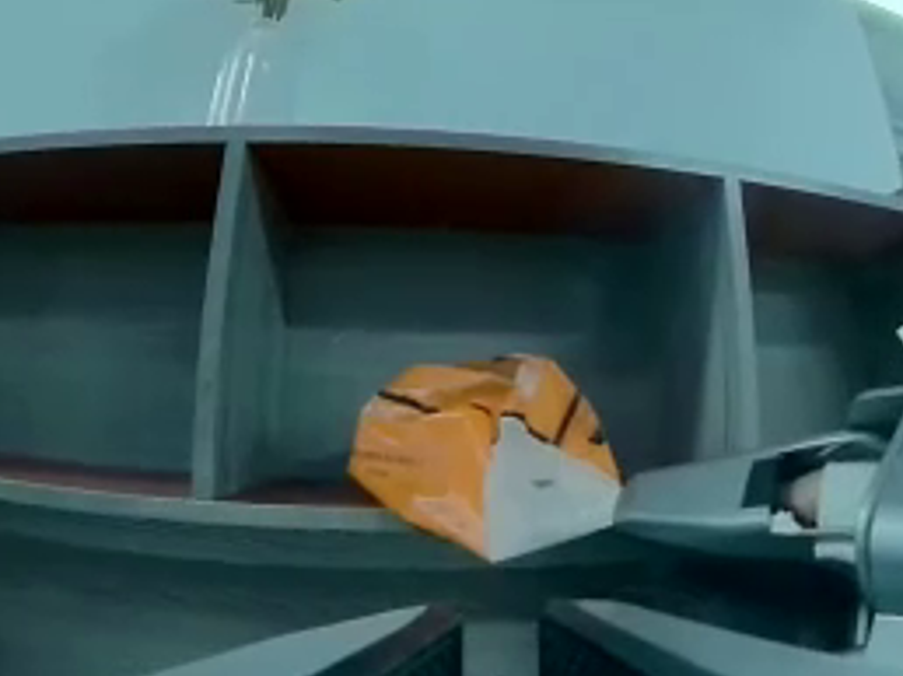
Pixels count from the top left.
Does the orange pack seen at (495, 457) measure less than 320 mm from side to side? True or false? true
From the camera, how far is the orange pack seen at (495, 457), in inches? 9.9 in
